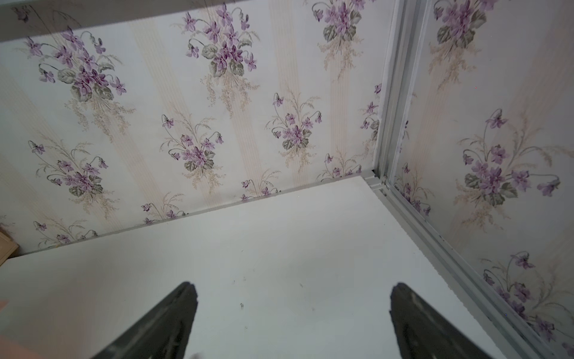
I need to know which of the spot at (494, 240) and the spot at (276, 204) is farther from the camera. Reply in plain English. Depth comparison of the spot at (494, 240) and the spot at (276, 204): the farther is the spot at (276, 204).
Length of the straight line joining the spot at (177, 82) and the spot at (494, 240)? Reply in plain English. The Euclidean distance from the spot at (177, 82) to the spot at (494, 240) measures 0.58 metres.
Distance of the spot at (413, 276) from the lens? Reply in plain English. The spot at (413, 276) appears at a camera distance of 0.30 metres.
